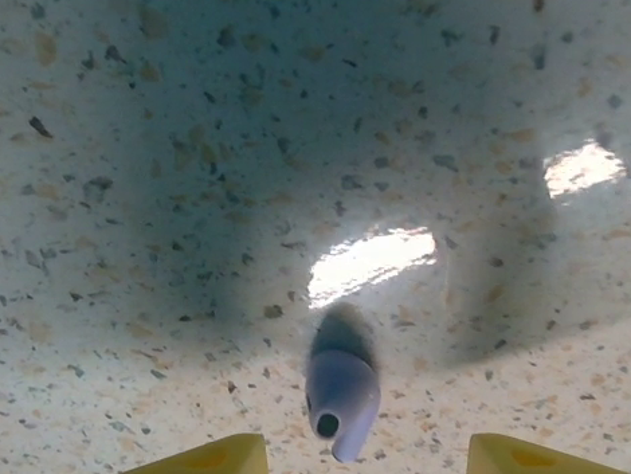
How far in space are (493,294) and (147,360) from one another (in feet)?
0.228

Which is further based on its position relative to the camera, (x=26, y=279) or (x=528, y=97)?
(x=26, y=279)

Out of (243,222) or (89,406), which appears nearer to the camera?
(243,222)

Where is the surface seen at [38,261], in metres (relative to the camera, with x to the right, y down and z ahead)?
(-0.050, 0.004, 0.098)

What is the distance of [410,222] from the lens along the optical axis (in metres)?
0.086

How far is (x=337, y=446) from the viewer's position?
103 mm

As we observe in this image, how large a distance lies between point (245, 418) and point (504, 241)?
0.221ft

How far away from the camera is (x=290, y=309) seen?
0.322 ft

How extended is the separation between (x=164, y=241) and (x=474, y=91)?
0.056m

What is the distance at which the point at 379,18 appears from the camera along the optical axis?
71 mm

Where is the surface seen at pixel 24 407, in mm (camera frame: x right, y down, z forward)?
(-64, 38, 119)

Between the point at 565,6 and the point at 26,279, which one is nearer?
the point at 565,6

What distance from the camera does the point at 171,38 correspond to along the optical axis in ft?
0.249

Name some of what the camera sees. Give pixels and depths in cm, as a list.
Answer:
- lilac bud (341,400): 9.5 cm

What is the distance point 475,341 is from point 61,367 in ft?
0.278

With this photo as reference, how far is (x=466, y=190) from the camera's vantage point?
0.083 m

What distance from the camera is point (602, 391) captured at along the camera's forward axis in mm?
101

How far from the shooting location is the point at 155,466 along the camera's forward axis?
0.078 m
